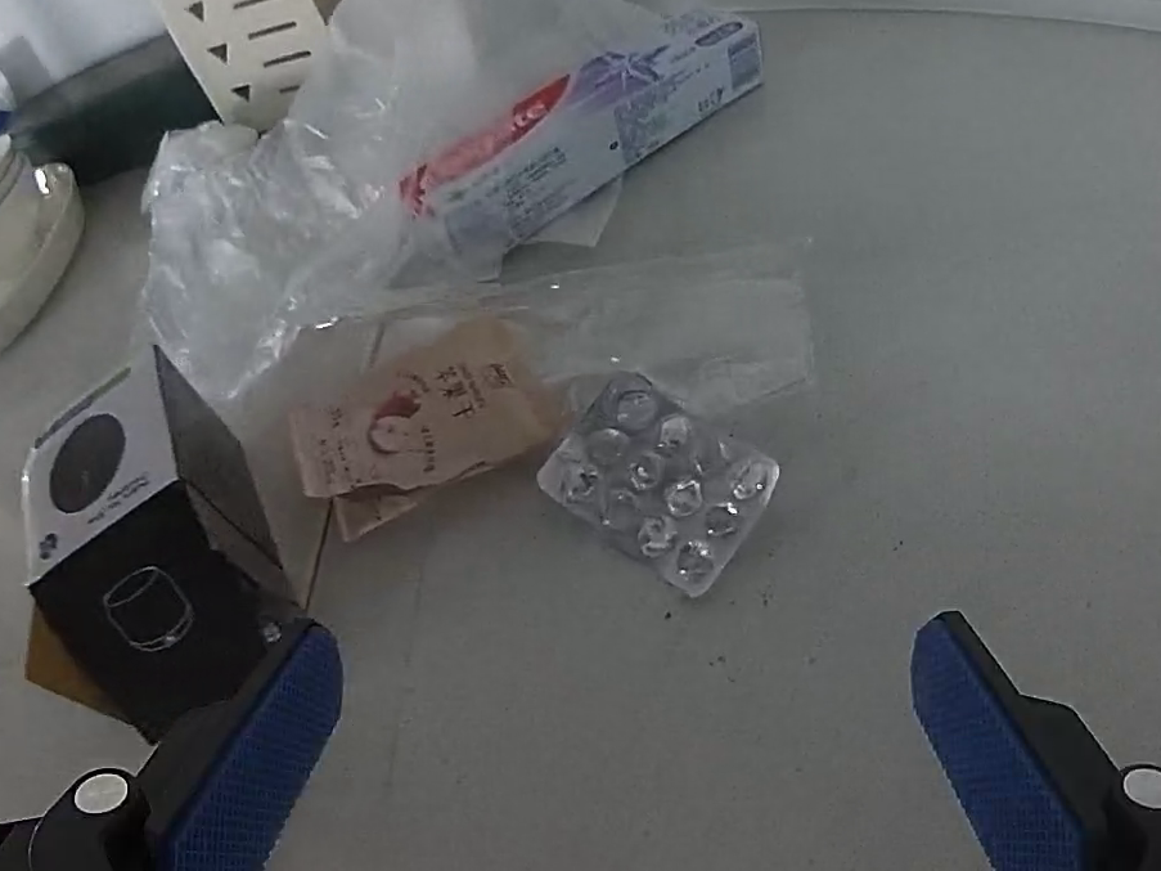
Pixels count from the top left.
1. Need the tan snack packet located at x=417, y=432's length. Answer in millimetres. A rough figure will do. Digits only.
106
2. Check whether the width of the empty blister pack located at x=661, y=490 is under 100 millimeters. Answer yes or no.
yes
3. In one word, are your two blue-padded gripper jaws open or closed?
Open
4. Determine whether the tan snack packet located at x=417, y=432 or the toothpaste box located at x=590, y=130 is closer to the camera.
tan snack packet
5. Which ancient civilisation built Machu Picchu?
The Inca
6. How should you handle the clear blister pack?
Grip it lightly by its edges so the thin plastic bubbles aren't crushed.
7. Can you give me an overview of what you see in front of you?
I see a pale surface with packaging scattered mostly on the left and centre, including a black and white box, a tan packet, a clear blister pack and a long printed carton. Crumpled clear plastic lies among them, and the right side of the surface is mostly bare. My two blue-padded jaws show at the bottom corners.
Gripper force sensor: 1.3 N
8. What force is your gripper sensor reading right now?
1.3 N
